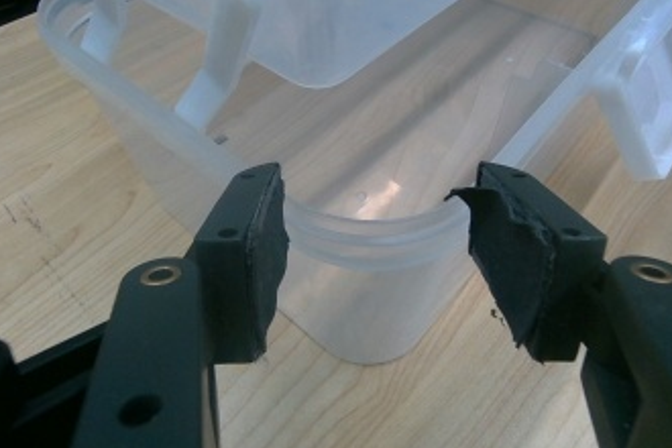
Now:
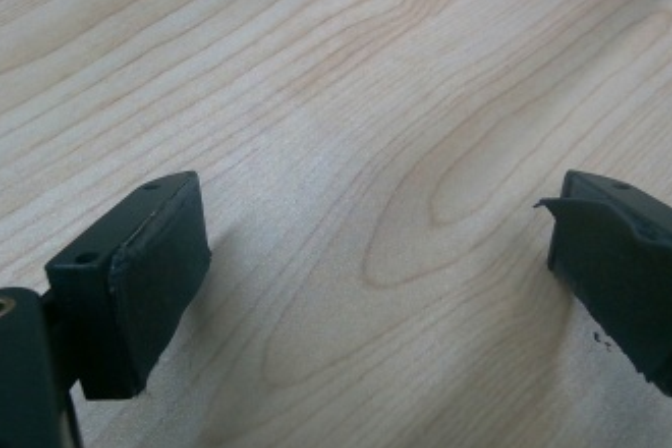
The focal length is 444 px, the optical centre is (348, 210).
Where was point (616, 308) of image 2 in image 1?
on the gripper
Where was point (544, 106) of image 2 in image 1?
out of view
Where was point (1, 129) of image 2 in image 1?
out of view
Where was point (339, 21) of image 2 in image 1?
[331, 414]
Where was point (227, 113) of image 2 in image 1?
out of view
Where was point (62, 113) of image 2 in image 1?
out of view
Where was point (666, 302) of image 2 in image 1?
on the gripper
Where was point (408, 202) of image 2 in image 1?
out of view
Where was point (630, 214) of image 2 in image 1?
on the gripper
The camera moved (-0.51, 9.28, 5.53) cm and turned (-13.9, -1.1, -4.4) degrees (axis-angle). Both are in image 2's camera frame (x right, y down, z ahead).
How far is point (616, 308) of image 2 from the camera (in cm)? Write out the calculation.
In image 1: it moves with the camera, so can't triangulate
Depth by eye: about 7.3 cm
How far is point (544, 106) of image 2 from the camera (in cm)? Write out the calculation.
In image 1: out of view, so can't triangulate
Depth by eye: about 12.1 cm
